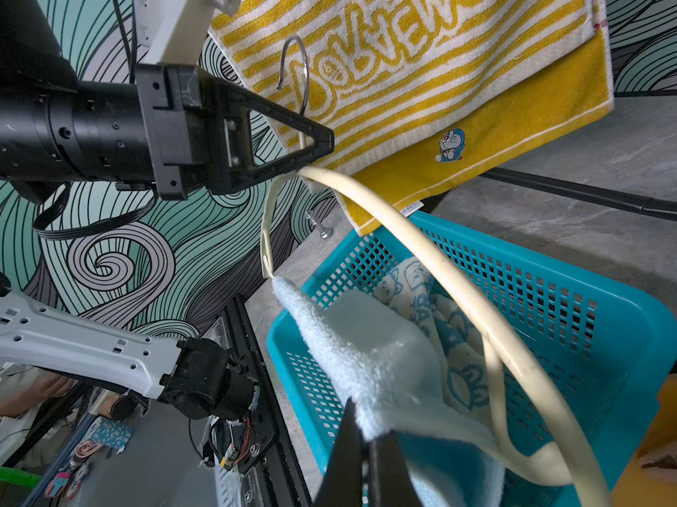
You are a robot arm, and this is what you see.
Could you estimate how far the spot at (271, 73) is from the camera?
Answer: 12.1 inches
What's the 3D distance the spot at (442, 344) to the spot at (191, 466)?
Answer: 18.4 inches
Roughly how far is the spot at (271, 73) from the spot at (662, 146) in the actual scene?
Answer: 19.4 inches
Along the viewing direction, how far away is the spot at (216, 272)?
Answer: 28.2 inches
